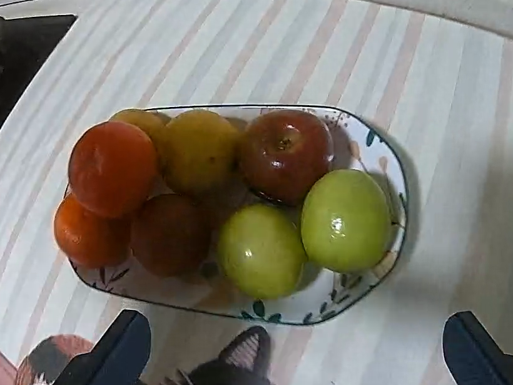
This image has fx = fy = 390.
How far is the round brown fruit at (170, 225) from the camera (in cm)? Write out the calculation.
Real size: about 5.4 cm
Edge pixels: (170, 194), (170, 276)
Size in the image = 276 - 194 = 82 px
Distance = focal length * real size / size in the image = 390 * 5.4 / 82 = 25.7 cm
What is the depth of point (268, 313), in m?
0.238
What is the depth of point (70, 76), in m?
0.399
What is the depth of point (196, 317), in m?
0.271
